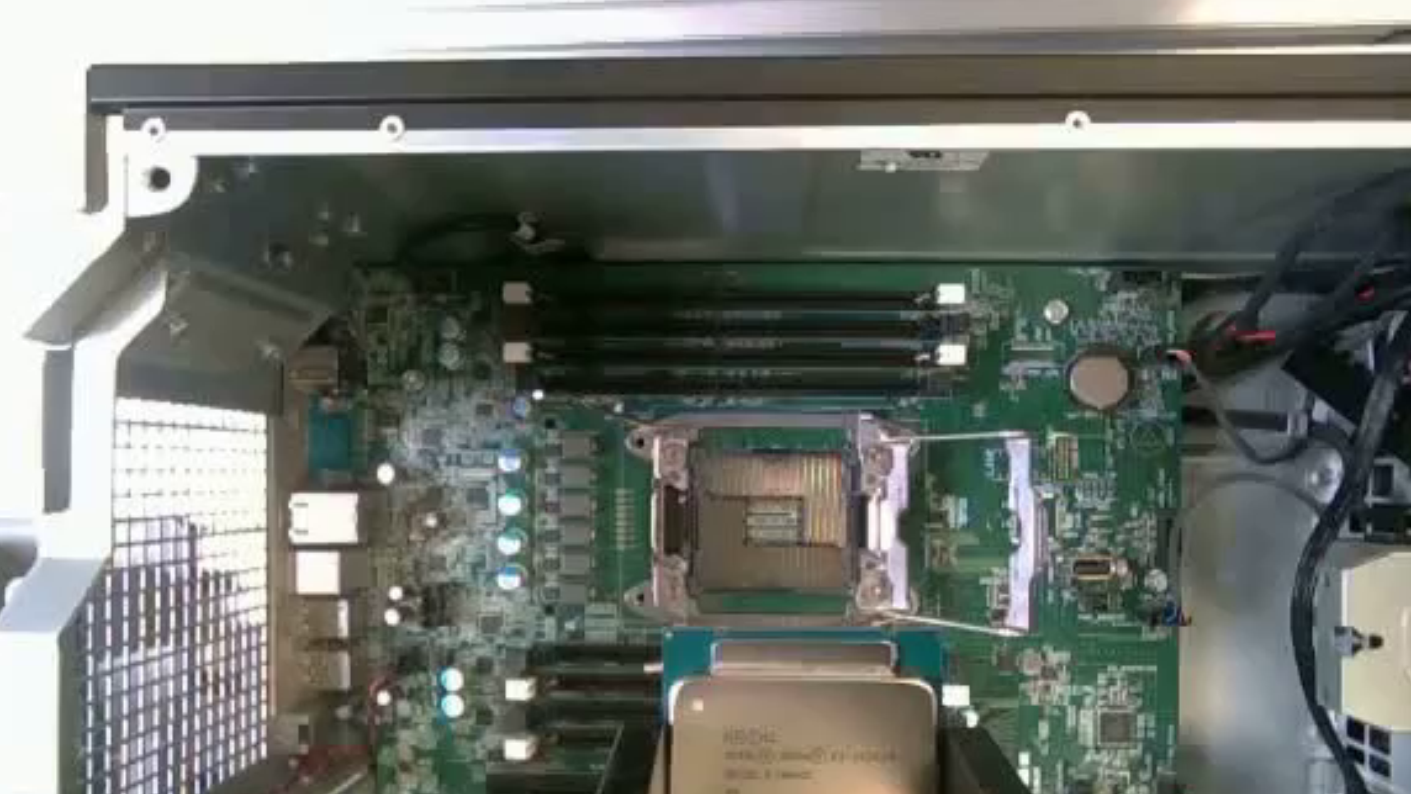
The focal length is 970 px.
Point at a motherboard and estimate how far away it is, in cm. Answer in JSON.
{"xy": [610, 457], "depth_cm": 34.5}
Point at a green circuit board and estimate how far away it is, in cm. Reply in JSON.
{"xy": [1049, 487], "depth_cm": 34.0}
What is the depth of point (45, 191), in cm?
19.8
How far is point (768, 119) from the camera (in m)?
0.192
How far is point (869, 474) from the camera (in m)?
0.336
